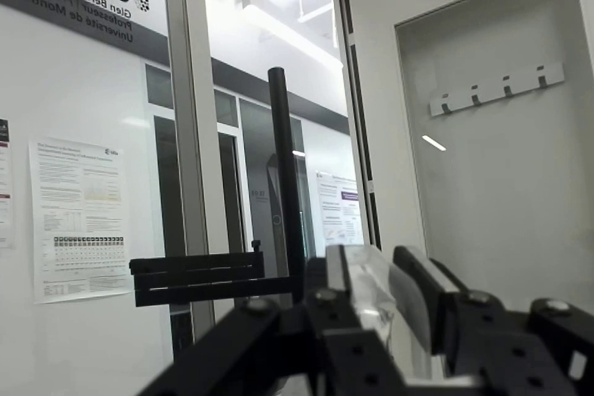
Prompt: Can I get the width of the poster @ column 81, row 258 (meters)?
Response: Around 0.52 meters

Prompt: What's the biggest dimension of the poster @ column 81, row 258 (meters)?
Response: Around 0.85 meters

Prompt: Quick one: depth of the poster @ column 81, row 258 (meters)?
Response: Around 2.44 meters

